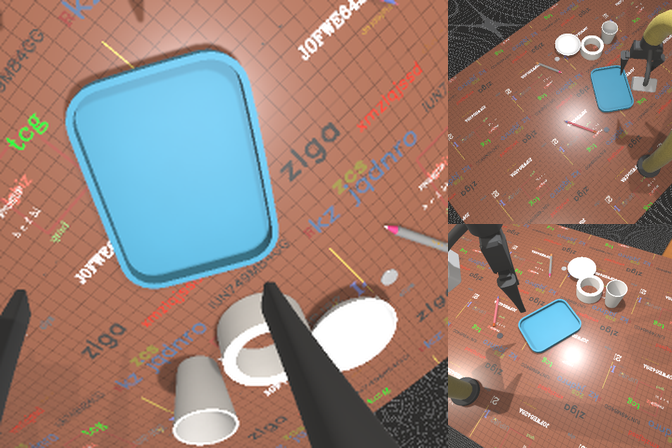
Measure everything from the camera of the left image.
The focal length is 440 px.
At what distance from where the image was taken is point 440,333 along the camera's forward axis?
0.584 metres

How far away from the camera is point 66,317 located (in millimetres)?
454

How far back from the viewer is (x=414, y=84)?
1.275 feet

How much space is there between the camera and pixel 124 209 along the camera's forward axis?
0.398 m

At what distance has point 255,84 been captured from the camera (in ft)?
1.196

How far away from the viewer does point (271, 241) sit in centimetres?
42.7

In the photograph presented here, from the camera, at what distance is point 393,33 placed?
0.360 m

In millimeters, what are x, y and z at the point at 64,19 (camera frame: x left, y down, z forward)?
(124, -165, 308)

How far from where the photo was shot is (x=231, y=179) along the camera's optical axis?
40.2 cm

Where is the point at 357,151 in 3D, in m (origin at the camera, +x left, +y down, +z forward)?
(-0.132, -0.070, 0.413)

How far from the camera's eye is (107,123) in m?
0.355

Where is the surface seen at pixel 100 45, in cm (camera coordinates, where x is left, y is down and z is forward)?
(9.7, -14.5, 32.4)
